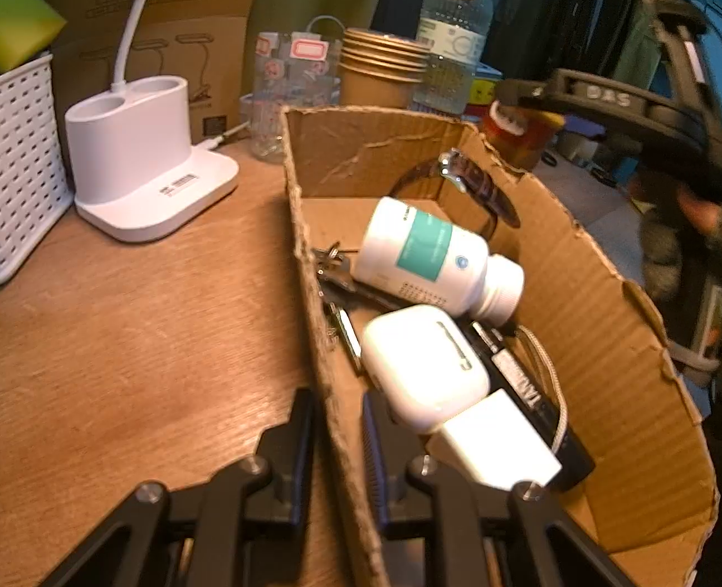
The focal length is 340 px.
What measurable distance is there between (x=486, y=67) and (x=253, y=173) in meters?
0.409

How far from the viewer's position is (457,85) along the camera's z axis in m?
0.267

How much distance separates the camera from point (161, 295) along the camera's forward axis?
5.79 inches

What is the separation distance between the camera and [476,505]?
6.2 centimetres

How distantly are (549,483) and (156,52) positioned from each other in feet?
1.122

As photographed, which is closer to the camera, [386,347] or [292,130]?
[386,347]

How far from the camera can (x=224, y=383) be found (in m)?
0.127

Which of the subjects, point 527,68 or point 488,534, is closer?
point 488,534

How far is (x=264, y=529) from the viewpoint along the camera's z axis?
0.203 ft

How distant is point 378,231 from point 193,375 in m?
0.098

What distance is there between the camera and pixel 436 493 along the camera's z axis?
67mm

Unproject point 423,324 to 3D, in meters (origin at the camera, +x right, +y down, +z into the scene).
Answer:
(0.026, 0.013, 0.139)

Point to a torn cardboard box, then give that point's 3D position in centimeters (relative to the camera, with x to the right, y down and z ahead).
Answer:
(604, 313), at (10.7, 0.6, 12.2)

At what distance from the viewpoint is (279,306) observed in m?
0.159

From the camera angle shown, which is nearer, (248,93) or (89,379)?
(89,379)

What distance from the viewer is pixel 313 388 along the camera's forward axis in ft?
0.444

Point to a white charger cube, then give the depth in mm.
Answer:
[498,446], 105 mm

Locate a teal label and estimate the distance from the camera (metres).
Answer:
(431, 257), 0.143 metres

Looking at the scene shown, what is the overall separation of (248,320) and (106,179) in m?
0.132

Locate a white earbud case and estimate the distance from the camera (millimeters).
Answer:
(420,368), 124 millimeters

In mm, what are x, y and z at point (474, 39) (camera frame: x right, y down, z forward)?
(104, -224, 228)
